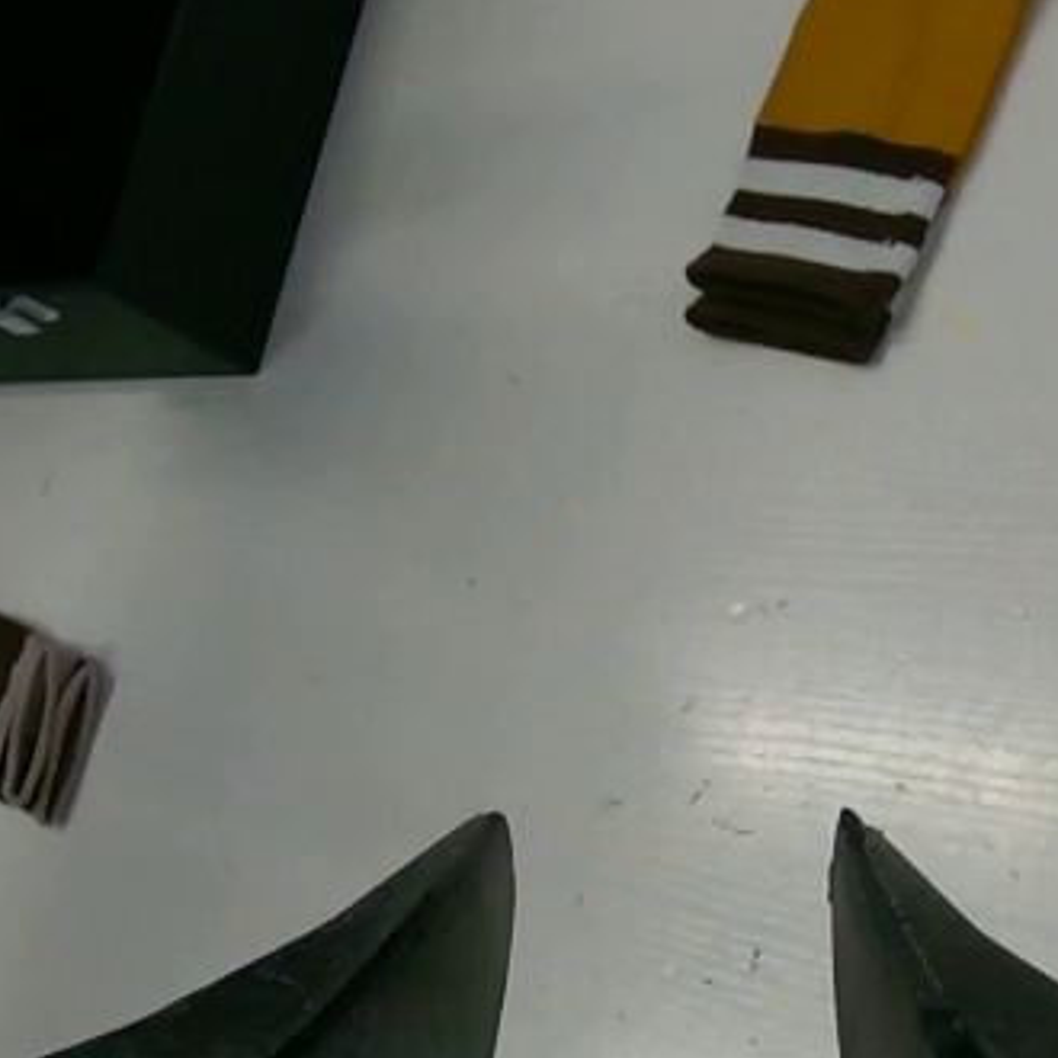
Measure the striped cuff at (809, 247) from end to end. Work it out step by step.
Actual span ≈ 7.0 cm
Opposite edges: (771, 344), (855, 136)
Span in pixels = √((855 - 771)² + (344 - 136)²) = 224 px
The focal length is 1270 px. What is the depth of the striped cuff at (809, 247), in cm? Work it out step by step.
Depth = focal length × actual span / span in pixels = 1270 × 7.0 / 224 = 39.7 cm
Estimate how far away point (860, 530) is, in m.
0.367
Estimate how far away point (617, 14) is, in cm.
46.8
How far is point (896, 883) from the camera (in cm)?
12.0
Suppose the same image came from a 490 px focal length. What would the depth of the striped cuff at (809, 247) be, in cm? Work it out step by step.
Depth = focal length × actual span / span in pixels = 490 × 7.0 / 224 = 15.3 cm
